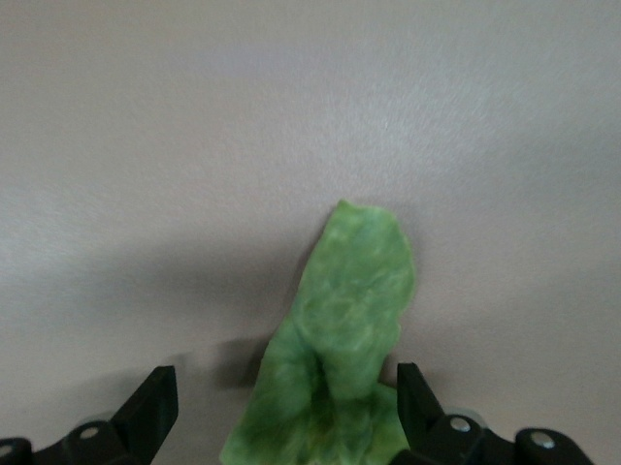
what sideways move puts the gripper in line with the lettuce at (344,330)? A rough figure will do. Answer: Should be 0.02 metres to the right.
